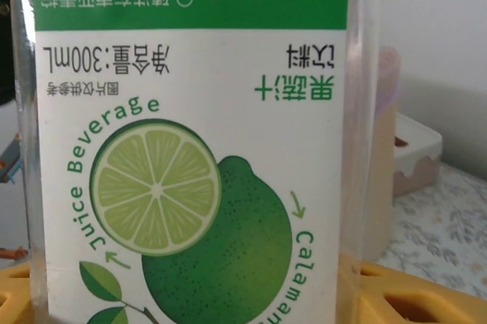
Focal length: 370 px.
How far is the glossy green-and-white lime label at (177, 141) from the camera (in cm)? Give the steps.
Real size ≈ 5.4 cm
Endpoints: (26, 141), (341, 141)
Size in pixels = 341 - 26 = 315 px
Depth = focal length × real size / size in pixels = 370 × 5.4 / 315 = 6.3 cm
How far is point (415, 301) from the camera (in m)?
0.07
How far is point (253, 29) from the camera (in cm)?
5.8
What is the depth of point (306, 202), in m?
0.06
